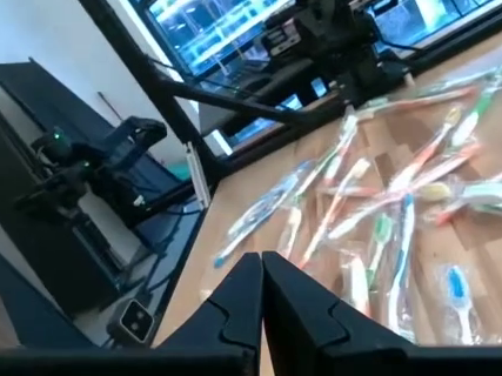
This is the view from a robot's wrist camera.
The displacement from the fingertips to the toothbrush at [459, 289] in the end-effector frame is 6.4in right, 4.3in down and 5.8in forward.
